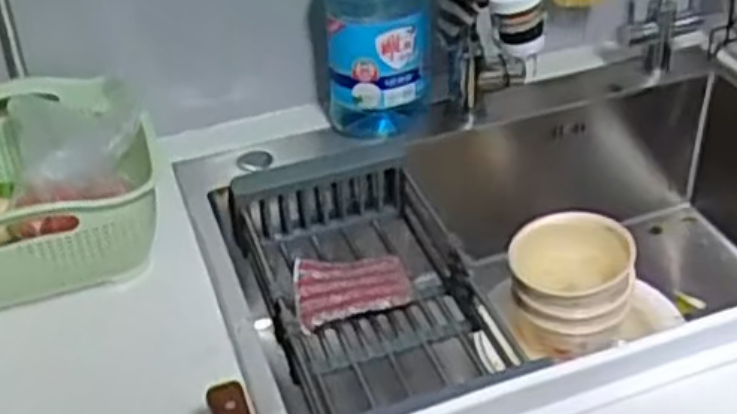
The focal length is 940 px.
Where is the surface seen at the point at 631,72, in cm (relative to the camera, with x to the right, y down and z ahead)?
(31.2, -16.0, 110.5)

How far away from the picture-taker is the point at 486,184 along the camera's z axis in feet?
3.62

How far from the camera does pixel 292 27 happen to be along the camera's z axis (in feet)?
3.48

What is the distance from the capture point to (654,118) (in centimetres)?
111.9

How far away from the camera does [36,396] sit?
2.686 feet

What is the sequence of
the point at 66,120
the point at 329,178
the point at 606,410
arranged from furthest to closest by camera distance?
1. the point at 329,178
2. the point at 66,120
3. the point at 606,410

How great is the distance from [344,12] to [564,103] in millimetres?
292

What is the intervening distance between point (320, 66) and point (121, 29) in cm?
27.3

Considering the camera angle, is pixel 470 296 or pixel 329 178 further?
pixel 329 178

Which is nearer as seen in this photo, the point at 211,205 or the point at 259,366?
the point at 259,366

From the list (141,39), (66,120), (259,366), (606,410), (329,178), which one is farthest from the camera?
(141,39)

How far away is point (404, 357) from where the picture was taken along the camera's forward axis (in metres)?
0.88

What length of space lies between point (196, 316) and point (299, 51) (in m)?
0.36

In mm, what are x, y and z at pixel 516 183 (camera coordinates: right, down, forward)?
(176, -29, 1118)

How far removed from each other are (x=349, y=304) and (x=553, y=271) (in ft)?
0.67

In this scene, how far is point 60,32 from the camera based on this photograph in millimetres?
1142

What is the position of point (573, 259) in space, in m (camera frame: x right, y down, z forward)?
(0.208, 0.053, 0.956)

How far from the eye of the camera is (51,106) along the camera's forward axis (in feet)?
2.95

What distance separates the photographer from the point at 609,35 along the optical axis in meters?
1.09

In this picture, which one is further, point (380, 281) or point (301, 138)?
point (301, 138)

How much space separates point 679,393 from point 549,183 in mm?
425

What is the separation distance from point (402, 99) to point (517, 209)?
0.22 meters

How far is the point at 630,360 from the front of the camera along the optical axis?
713 mm
